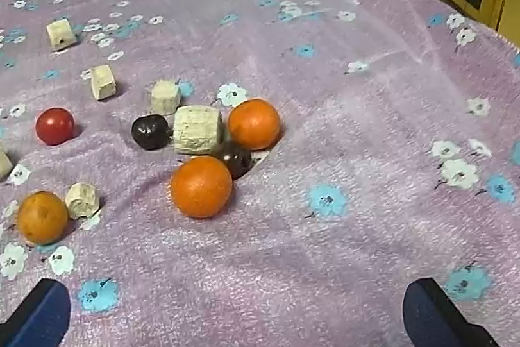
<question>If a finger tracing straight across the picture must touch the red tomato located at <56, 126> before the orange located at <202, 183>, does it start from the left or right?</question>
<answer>Left.</answer>
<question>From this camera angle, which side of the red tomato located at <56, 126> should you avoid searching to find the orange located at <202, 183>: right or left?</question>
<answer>Left.</answer>
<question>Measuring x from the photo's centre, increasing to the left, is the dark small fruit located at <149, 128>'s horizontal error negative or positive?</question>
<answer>Positive.</answer>
